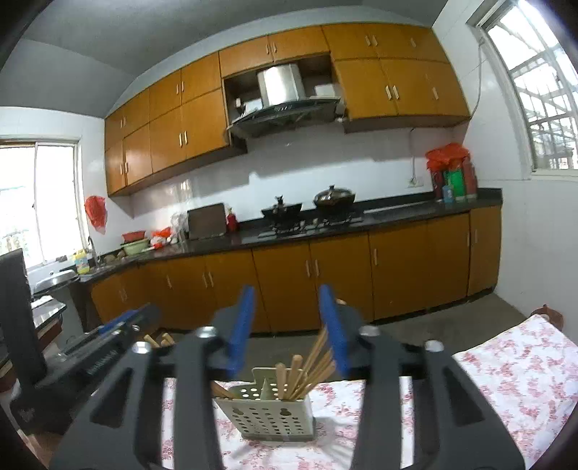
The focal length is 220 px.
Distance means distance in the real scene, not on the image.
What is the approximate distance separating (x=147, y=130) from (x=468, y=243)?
2.810 meters

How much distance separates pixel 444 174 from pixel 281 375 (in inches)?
78.25

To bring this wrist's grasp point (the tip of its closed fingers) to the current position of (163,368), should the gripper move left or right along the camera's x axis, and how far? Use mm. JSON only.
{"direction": "left", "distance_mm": 47}

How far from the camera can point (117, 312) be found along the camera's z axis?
51.23 inches

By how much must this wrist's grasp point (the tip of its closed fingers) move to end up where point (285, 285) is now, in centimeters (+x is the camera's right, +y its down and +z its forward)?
(-1.3, 28.8, 130.7)

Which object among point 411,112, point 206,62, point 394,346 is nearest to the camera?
point 394,346

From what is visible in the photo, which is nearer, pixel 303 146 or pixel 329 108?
pixel 329 108

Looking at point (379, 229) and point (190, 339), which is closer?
point (190, 339)

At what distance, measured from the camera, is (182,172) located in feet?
6.383

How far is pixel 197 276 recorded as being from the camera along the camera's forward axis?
153.3cm

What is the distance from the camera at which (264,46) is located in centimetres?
130.7

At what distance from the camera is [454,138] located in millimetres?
1518

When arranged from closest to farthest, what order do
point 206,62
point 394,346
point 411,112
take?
point 394,346, point 411,112, point 206,62

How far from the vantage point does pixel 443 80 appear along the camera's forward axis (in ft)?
3.703

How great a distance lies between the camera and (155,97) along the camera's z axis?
60.13 inches

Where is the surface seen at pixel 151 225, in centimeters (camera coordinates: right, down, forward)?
(-155.0, -12.0, 218.9)

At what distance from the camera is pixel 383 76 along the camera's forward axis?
1.234 m

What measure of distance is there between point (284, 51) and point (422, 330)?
229.2 centimetres

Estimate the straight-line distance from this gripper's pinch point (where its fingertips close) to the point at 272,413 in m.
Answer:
0.229

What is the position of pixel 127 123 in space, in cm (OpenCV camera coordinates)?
(-164.7, -115.3, 162.4)

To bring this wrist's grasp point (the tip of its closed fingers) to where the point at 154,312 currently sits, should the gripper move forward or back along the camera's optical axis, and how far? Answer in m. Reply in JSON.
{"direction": "forward", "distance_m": 0.040}

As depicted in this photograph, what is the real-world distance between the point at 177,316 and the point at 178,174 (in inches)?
54.13

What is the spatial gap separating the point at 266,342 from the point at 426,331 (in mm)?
1144

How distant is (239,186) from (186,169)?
1.837 feet

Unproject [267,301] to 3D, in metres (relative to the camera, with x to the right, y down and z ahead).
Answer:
(-0.140, 0.451, 1.486)

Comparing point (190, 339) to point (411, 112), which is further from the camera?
point (411, 112)

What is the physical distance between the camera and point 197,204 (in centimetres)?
204.8
